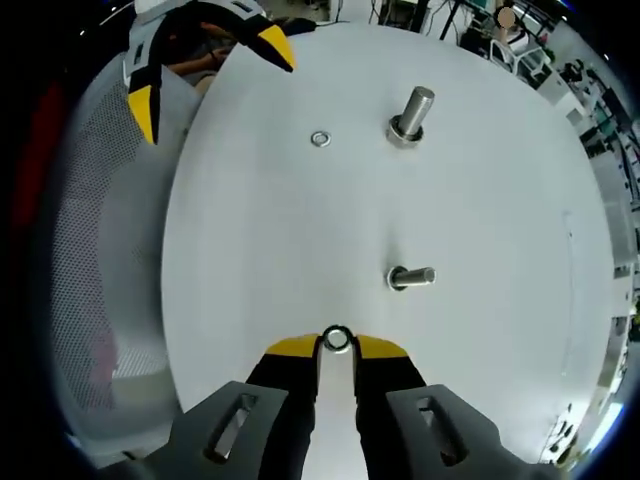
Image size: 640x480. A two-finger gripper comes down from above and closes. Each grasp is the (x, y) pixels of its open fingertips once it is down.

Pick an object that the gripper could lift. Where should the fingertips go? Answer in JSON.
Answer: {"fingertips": [[376, 290], [438, 265]]}

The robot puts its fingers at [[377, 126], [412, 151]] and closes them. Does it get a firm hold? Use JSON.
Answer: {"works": false, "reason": "misses"}

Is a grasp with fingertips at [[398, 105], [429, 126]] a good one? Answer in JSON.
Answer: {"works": true}

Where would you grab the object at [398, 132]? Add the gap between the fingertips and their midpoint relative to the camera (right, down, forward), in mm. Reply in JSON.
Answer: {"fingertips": [[390, 106], [435, 126]], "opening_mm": 44, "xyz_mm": [77, -114, 153]}

